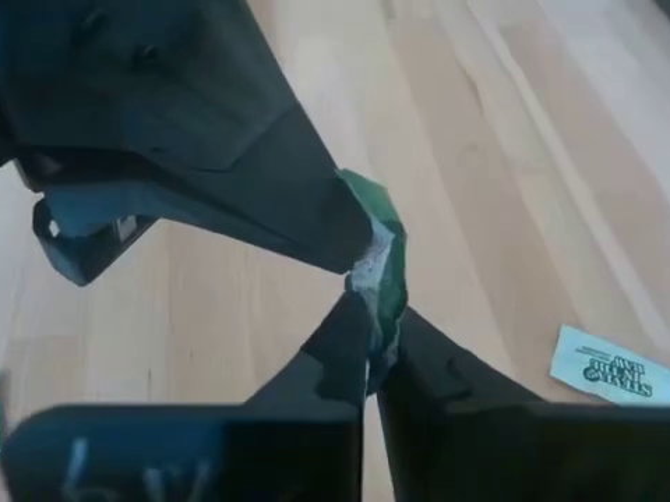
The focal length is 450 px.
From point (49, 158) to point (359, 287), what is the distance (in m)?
0.082

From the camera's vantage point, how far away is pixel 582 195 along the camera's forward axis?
0.310 metres

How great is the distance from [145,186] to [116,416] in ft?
0.286

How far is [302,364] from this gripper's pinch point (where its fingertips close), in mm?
42

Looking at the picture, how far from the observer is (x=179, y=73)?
9.8 centimetres

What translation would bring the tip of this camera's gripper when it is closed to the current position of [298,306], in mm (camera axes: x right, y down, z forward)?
(-30, 14, 162)

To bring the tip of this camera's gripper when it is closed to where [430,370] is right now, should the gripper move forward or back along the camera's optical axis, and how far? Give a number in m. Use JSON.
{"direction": "back", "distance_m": 0.040}

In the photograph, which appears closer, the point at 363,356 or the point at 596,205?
the point at 363,356

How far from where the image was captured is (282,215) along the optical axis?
10.3cm

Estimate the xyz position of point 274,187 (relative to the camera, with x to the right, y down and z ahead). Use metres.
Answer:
(-0.014, -0.015, 0.103)

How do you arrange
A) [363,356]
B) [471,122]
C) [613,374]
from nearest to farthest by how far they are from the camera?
[363,356] → [613,374] → [471,122]

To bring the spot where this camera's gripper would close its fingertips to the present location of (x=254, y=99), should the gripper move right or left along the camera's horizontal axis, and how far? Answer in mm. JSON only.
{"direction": "left", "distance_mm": 26}

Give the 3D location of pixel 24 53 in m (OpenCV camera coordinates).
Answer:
(-0.058, -0.037, 0.081)

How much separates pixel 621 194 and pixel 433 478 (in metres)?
0.314

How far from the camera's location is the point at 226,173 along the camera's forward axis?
9.8 centimetres

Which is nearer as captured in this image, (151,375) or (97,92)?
(97,92)

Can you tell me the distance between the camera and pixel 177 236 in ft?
0.968

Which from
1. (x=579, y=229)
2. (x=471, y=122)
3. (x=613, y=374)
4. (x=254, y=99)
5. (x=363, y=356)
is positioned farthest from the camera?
(x=471, y=122)

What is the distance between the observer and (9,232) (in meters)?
0.297

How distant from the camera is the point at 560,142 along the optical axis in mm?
333

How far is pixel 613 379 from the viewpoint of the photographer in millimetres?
249

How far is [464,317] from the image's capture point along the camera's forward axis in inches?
10.53

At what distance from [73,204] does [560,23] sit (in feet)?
1.427

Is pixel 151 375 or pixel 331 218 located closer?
pixel 331 218

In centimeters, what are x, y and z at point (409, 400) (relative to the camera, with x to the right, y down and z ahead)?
(1.2, 2.4, 7.2)

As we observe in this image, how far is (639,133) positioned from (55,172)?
0.378m

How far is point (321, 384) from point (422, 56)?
0.375 meters
